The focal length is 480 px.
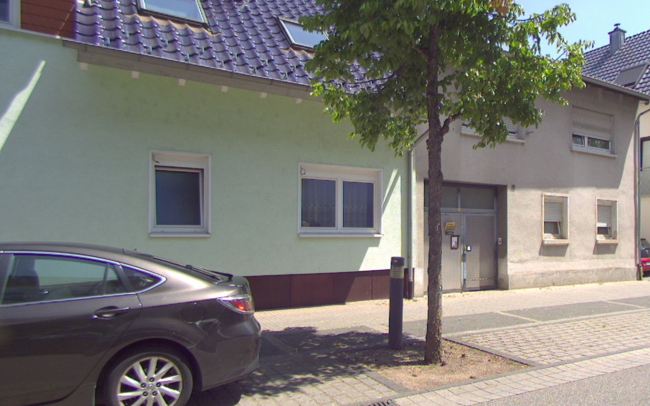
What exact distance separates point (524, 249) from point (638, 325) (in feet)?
18.3

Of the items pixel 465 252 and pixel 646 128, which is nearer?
pixel 465 252

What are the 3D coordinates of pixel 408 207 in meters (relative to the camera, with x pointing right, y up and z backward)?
(1.92, -0.09, -10.94)

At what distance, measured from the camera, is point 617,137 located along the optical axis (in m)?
15.2

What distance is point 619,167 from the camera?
49.7ft

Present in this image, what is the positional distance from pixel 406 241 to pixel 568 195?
634 cm

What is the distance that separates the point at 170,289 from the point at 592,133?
14.8 meters

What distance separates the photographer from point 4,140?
7852 millimetres

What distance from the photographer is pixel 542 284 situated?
13.1 meters

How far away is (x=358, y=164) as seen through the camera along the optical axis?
10521 mm

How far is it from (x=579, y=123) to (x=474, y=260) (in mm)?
5881

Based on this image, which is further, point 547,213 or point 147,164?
point 547,213

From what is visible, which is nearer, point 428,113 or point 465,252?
point 428,113

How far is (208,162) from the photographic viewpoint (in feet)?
30.1

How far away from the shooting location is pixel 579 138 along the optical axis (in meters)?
14.5

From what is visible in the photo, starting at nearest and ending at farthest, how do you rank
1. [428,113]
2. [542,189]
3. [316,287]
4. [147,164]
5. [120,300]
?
[120,300] < [428,113] < [147,164] < [316,287] < [542,189]

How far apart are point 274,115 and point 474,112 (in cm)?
456

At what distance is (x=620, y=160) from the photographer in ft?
49.9

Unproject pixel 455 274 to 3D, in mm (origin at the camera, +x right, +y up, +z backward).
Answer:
(3406, -1794, -12154)

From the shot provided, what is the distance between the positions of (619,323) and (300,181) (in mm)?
6618

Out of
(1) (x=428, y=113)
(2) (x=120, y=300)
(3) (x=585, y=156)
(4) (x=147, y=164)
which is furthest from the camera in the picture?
(3) (x=585, y=156)

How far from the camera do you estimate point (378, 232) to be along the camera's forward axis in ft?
35.2

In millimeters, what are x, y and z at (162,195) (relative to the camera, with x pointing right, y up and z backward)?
(-2875, 119, -9036)
